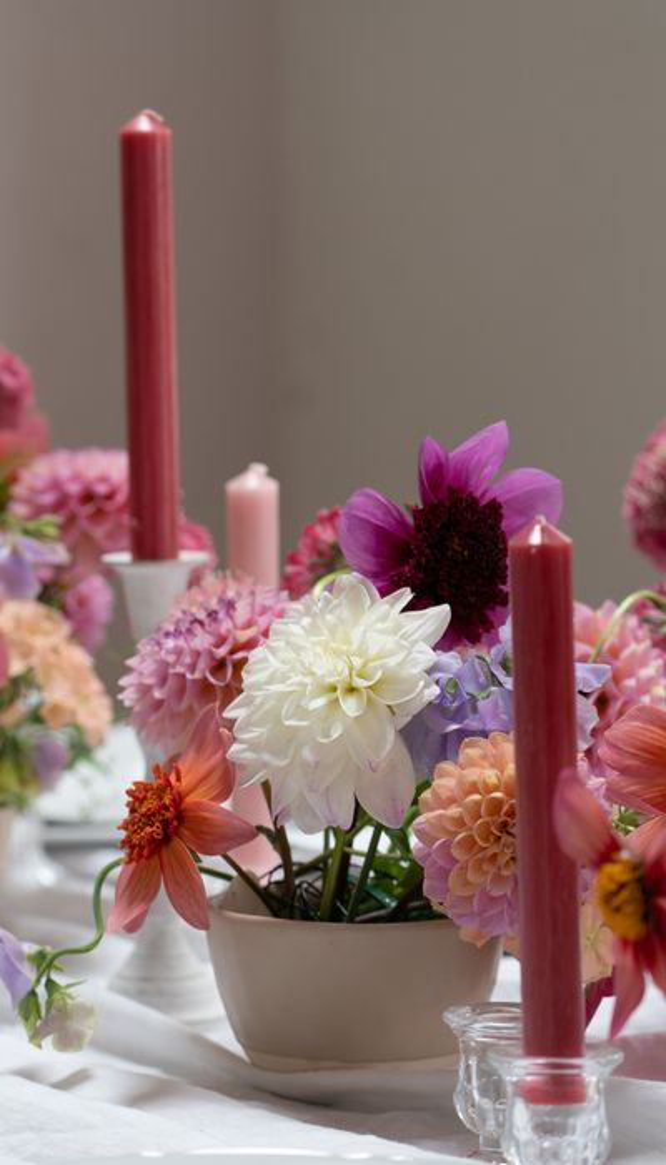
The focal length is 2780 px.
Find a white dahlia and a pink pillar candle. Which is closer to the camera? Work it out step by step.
White dahlia: at (338, 704), depth ≈ 105.3 cm
Pink pillar candle: at (540, 783), depth ≈ 85.1 cm
Compare the depths: 85.1 < 105.3
Answer: pink pillar candle
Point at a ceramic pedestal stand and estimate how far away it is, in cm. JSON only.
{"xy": [162, 927], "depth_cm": 137.0}
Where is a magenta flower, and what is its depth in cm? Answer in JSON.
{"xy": [452, 531], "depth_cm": 111.2}
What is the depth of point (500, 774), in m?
1.045
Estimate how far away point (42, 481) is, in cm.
176.4
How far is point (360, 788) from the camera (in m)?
1.051
